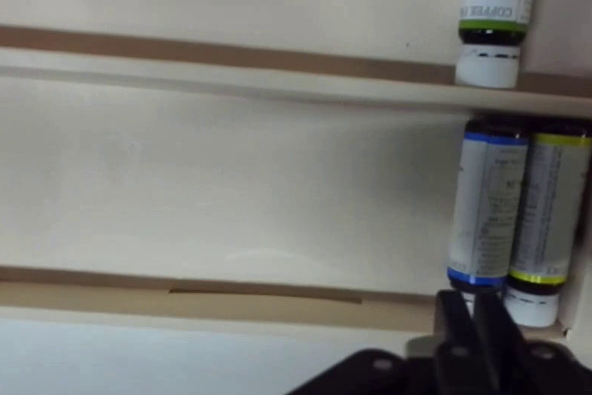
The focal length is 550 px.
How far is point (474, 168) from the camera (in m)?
0.20
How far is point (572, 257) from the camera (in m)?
0.22
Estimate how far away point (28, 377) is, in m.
0.24
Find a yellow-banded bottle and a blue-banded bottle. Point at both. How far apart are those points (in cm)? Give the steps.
Yellow-banded bottle: at (551, 208), depth ≈ 20.1 cm
Blue-banded bottle: at (488, 205), depth ≈ 19.7 cm
Offset across the image ≈ 2.3 cm
Depth offset = 20.1 - 19.7 = 0.4 cm
Straight-line distance = sqrt(offset across the image^2 + depth offset^2) = sqrt(2.3^2 + 0.4^2) = 2.3 cm
